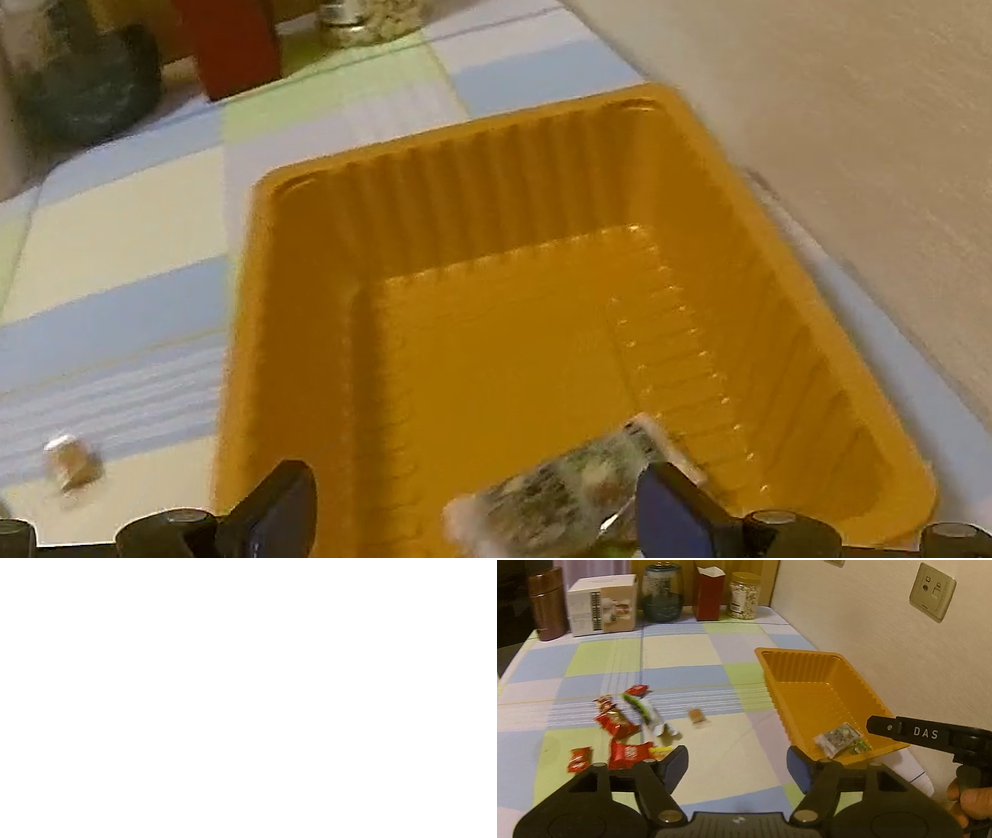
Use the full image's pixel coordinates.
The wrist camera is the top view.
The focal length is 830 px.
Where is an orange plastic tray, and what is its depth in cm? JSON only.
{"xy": [302, 291], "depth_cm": 37.0}
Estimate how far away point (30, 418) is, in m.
0.397
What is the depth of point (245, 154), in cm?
56.5
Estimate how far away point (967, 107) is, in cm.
24.7
